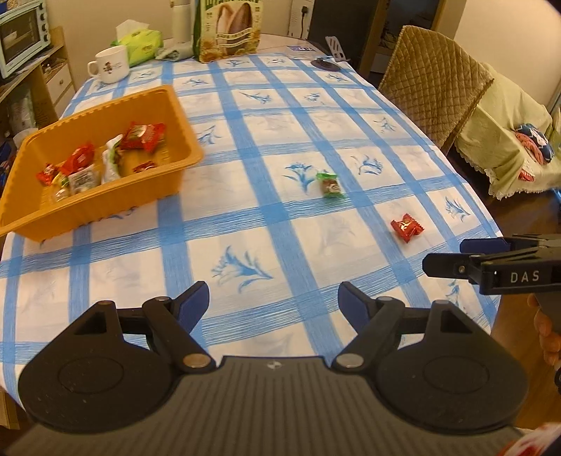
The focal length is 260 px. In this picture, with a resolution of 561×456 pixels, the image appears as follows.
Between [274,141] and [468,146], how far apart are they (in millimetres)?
1937

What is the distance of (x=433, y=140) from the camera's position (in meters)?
0.825

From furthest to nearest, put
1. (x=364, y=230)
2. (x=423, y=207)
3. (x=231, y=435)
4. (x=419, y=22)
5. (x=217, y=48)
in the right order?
(x=419, y=22), (x=217, y=48), (x=423, y=207), (x=364, y=230), (x=231, y=435)

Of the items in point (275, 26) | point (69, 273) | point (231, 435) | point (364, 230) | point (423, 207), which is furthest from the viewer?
point (275, 26)

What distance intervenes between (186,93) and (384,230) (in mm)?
445

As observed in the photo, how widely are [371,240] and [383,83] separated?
0.986 m

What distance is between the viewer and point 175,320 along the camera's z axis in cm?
7.9

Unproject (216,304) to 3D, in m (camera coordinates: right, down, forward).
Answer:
(-0.053, 0.078, 0.234)

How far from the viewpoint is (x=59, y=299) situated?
0.670ft

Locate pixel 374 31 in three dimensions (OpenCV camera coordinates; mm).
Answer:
(1059, -1993, 2047)

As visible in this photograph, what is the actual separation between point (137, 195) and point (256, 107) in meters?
0.284

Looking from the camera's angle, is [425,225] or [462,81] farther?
[462,81]

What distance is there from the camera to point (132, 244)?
0.259 metres

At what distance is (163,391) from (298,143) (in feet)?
1.272

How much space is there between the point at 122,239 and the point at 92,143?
0.679 feet

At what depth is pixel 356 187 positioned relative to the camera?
13.78 inches

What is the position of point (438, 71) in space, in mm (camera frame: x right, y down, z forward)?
(616, -562, 708)

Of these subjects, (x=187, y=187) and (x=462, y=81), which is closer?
(x=187, y=187)

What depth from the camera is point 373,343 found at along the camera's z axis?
6.5 centimetres

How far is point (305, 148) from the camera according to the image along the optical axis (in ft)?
1.277

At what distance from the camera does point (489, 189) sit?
4.622ft

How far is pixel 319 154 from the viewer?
384 mm

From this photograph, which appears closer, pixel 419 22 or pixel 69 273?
pixel 69 273
